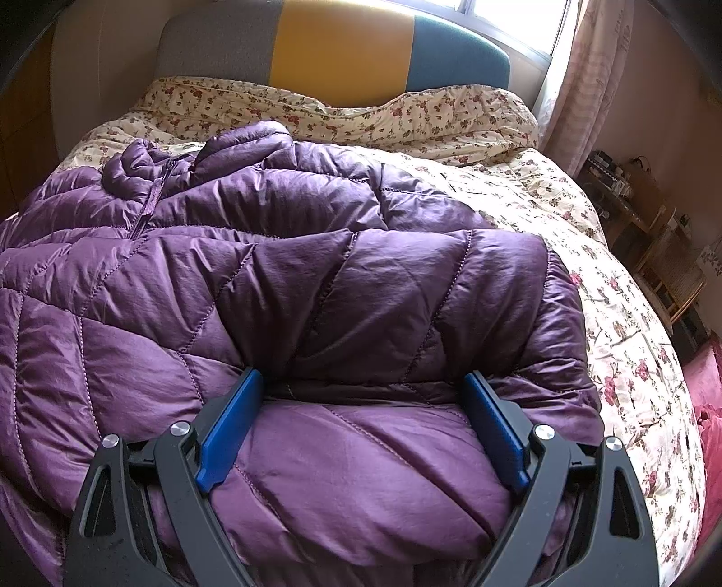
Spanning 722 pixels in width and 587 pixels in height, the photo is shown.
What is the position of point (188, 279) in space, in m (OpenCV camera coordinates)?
(-0.072, -0.010, 0.100)

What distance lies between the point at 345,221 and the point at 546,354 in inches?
4.50

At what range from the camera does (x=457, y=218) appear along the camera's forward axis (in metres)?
0.157

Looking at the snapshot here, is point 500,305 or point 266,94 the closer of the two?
point 500,305

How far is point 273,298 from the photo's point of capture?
0.096 meters

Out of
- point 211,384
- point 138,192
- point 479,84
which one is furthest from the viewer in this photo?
point 479,84

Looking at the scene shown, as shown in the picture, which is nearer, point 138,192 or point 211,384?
point 211,384

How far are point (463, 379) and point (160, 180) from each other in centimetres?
22.1

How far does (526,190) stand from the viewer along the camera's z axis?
24.08 inches

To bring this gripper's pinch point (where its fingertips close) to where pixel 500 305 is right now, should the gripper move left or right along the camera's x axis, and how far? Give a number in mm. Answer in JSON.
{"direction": "right", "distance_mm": 52}

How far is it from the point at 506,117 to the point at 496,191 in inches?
18.61

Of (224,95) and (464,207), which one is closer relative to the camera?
(464,207)

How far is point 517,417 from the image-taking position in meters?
0.070

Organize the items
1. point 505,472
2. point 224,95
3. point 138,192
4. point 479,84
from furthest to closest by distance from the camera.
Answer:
point 479,84 > point 224,95 > point 138,192 > point 505,472

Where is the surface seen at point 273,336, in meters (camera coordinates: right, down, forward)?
(-0.031, 0.012, 0.096)

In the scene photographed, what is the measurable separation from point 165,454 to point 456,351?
101 mm

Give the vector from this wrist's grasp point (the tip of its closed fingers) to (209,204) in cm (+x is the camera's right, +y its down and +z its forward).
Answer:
(-8.7, -9.3, 0.6)

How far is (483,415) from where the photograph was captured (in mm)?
80

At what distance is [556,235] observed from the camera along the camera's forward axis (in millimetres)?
256

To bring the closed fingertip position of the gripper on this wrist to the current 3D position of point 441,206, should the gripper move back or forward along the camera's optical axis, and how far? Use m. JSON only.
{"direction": "forward", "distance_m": 0.031}

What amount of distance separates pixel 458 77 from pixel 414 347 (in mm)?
898

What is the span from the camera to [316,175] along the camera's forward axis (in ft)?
0.499

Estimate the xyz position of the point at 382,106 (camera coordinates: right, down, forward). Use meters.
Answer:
(0.055, -0.482, 0.558)

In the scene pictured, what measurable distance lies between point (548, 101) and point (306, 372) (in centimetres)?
127.9

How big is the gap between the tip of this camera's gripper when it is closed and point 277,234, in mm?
85

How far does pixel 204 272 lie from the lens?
10.2 cm

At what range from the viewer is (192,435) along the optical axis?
0.061 meters
